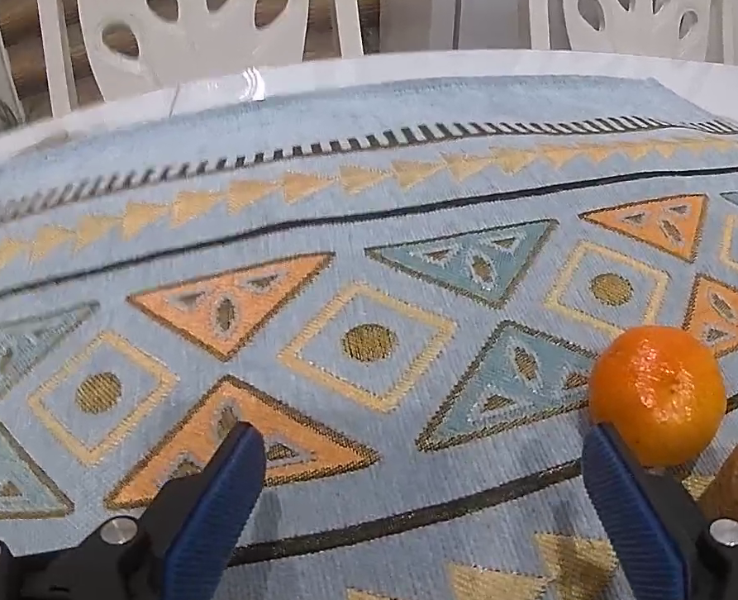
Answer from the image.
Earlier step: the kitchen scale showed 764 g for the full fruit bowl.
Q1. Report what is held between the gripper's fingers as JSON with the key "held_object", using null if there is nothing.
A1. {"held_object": null}

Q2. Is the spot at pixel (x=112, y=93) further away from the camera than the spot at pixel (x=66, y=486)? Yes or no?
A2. yes

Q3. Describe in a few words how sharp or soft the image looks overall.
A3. Slightly soft and grainy

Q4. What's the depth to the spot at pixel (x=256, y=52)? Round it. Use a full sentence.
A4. The distance from the camera to the spot at pixel (x=256, y=52) is 52 cm.

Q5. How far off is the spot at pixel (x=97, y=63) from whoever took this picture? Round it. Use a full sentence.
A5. Looking through the camera, the spot at pixel (x=97, y=63) is about 48 cm away.

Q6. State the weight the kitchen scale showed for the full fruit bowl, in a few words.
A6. 764 g

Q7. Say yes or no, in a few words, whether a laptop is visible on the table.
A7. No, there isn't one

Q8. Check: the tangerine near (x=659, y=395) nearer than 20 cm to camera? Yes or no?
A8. yes

